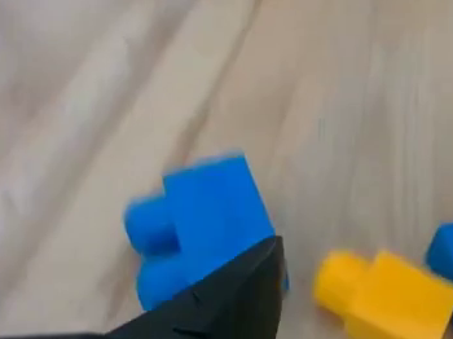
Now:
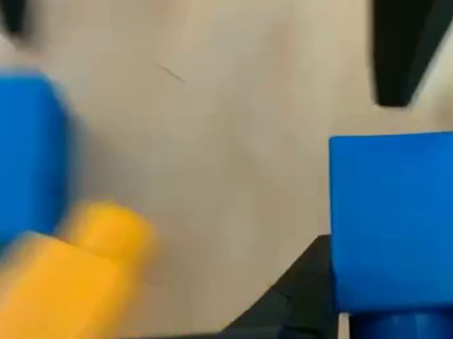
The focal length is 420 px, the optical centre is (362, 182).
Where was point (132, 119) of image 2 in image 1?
hidden
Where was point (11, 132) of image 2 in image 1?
[173, 216]
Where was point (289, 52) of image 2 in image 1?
[388, 133]
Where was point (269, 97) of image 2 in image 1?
[373, 174]
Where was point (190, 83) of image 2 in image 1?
[305, 167]
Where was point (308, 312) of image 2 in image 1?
on the gripper
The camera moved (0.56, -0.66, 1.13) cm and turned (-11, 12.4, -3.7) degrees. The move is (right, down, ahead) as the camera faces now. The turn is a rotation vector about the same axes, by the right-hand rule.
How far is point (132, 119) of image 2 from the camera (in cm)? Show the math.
Match in image 1: hidden, so can't triangulate
Estimated depth ≈ 18.8 cm
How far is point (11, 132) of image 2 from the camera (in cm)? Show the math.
Match in image 1: (173, 216)
Lens distortion: too large to triangulate
Estimated depth ≈ 14.1 cm
